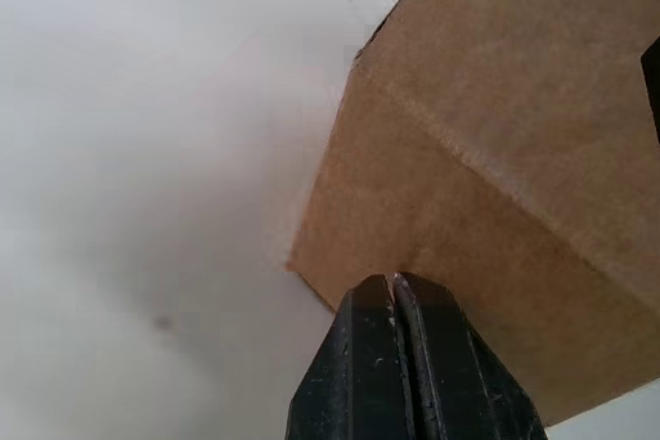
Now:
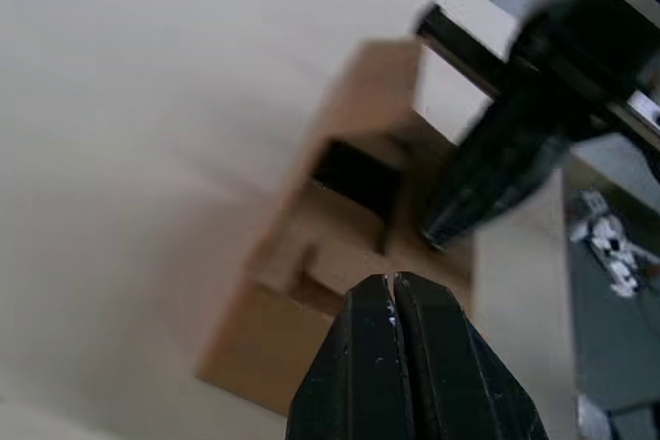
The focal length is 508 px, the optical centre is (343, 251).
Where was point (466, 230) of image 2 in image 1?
moved
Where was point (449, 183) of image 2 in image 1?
moved
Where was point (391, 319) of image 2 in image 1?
on the gripper
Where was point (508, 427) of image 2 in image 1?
on the gripper
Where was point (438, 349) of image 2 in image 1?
on the gripper
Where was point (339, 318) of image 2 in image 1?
on the gripper
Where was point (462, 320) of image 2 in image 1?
on the gripper
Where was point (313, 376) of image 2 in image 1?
on the gripper
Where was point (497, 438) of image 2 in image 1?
on the gripper
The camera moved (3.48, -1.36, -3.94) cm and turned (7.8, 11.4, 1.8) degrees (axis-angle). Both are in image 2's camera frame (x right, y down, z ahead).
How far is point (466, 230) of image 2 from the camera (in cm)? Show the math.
In image 1: it moved, so can't triangulate
Depth: about 15.8 cm
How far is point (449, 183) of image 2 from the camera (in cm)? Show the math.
In image 1: it moved, so can't triangulate
Depth: about 15.7 cm
